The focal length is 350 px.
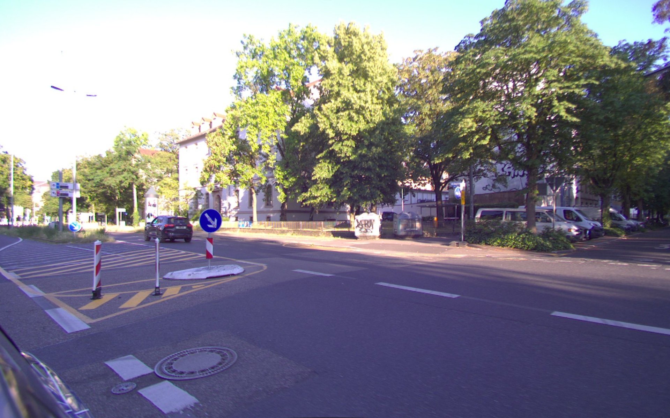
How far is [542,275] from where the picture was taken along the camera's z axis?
9.33 m

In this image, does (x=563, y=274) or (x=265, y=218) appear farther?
(x=265, y=218)

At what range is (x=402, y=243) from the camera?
69.0 ft

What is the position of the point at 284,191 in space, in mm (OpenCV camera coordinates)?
(-4321, -1558, 33457)

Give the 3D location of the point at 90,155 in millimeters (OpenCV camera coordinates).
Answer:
(-49753, -10669, 72393)

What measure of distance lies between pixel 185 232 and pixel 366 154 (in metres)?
12.2

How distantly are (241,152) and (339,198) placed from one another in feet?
38.9

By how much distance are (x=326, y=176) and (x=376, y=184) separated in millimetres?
3618

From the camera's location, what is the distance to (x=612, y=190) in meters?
28.0

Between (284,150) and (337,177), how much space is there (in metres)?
9.37

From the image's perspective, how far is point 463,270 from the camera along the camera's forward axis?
34.4 feet

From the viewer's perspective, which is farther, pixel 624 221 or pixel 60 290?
pixel 624 221

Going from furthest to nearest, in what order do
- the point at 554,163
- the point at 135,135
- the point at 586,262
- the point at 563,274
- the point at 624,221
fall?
the point at 135,135, the point at 624,221, the point at 554,163, the point at 586,262, the point at 563,274

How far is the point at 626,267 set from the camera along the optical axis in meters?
10.5

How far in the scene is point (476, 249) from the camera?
54.4 ft

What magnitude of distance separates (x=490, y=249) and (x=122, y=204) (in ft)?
171

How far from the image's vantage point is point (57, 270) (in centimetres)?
1110

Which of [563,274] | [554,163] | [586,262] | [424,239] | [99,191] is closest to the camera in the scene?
[563,274]

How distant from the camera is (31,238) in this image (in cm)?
2680

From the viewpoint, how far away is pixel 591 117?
1457 centimetres

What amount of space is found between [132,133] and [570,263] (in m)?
84.6

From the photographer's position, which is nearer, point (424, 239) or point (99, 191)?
point (424, 239)

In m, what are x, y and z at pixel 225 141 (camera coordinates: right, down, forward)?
(-9.63, -5.94, 32.17)
